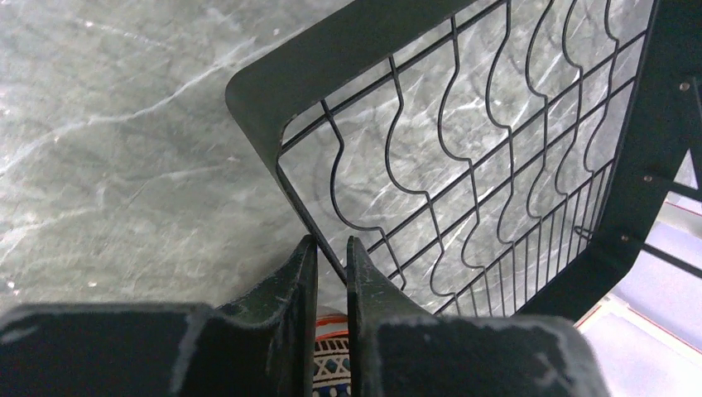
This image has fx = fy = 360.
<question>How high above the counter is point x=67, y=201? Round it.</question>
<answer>0 centimeters</answer>
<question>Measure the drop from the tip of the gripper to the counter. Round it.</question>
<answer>5 centimeters</answer>
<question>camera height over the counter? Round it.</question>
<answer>15 centimeters</answer>
